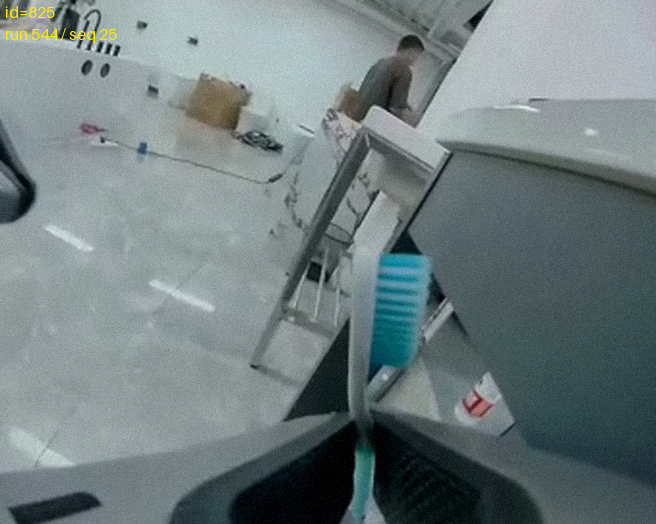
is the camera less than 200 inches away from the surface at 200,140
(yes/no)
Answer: Yes.
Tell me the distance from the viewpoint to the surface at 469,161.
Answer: ~7.1 inches.
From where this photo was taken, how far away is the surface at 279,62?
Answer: ~160.0 inches.
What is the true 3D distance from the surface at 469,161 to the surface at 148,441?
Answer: ~31.7 inches.
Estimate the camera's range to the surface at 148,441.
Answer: ~22.3 inches.
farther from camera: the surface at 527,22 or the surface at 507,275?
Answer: The surface at 527,22.
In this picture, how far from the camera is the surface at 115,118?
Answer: ~82.5 inches.
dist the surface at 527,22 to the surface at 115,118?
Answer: ~114.6 inches.
